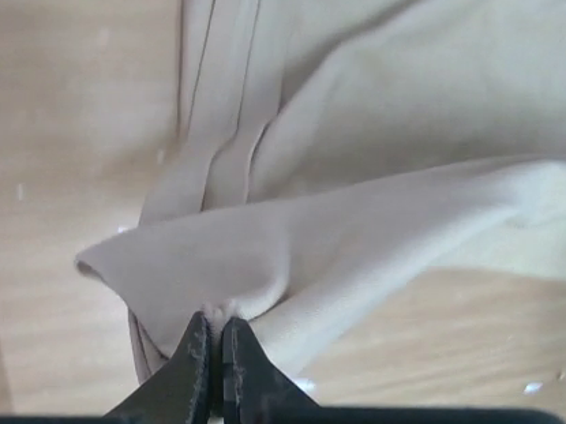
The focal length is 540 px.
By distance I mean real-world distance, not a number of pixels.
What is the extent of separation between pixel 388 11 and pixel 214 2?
10.9 centimetres

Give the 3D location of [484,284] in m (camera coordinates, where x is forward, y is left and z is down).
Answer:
(0.418, -0.153, 0.056)

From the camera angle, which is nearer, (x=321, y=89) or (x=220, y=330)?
(x=220, y=330)

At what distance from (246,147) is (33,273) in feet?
0.47

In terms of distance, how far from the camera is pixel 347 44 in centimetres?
33.8

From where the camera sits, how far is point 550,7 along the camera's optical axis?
38.7 centimetres

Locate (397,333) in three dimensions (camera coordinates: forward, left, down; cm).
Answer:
(39.8, -8.4, 9.0)

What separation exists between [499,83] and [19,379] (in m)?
0.37

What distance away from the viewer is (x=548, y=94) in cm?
40.2

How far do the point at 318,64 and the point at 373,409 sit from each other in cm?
31.6

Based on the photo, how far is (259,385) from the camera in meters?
0.09

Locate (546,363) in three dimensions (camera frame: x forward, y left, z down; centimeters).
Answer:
(46.4, -22.3, 12.9)

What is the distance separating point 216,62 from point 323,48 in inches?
2.65

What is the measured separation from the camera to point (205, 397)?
0.08 m

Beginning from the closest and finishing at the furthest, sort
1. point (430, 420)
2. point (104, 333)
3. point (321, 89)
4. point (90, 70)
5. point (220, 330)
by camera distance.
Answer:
point (430, 420), point (220, 330), point (90, 70), point (104, 333), point (321, 89)

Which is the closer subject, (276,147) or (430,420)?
(430,420)

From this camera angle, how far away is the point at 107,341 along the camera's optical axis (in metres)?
0.32

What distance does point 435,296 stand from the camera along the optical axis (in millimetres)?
403

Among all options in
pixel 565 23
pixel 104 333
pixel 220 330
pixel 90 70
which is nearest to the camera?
pixel 220 330

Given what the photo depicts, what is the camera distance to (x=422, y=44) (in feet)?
1.17

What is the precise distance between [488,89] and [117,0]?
0.813ft

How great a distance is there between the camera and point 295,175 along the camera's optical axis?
13.40 inches

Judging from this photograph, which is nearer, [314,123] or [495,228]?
[314,123]
